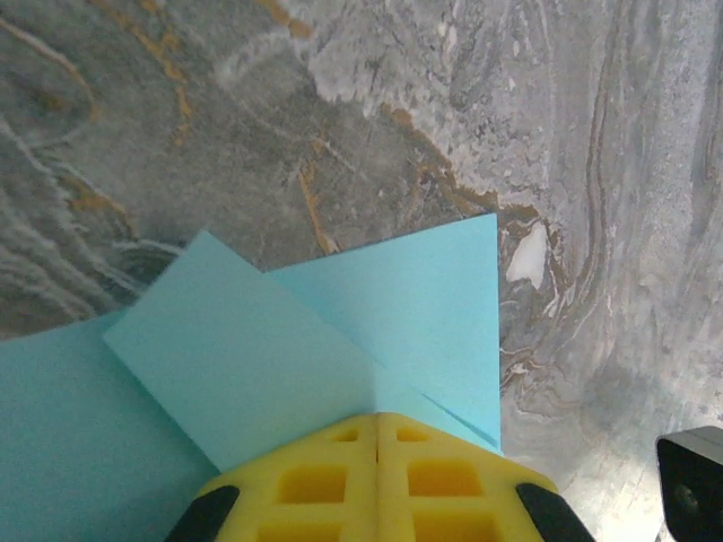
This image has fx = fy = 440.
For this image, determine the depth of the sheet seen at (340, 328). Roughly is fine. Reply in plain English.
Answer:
In this image, the depth of the sheet seen at (340, 328) is roughly 8 centimeters.
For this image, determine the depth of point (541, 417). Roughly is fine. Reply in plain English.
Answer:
In this image, the depth of point (541, 417) is roughly 16 centimeters.
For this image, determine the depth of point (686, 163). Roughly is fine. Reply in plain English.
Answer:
In this image, the depth of point (686, 163) is roughly 19 centimeters.
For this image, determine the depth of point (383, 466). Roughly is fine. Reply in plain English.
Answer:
In this image, the depth of point (383, 466) is roughly 7 centimeters.
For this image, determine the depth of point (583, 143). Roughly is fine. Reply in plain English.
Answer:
In this image, the depth of point (583, 143) is roughly 12 centimeters.
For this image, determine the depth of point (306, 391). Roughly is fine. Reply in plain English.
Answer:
In this image, the depth of point (306, 391) is roughly 8 centimeters.
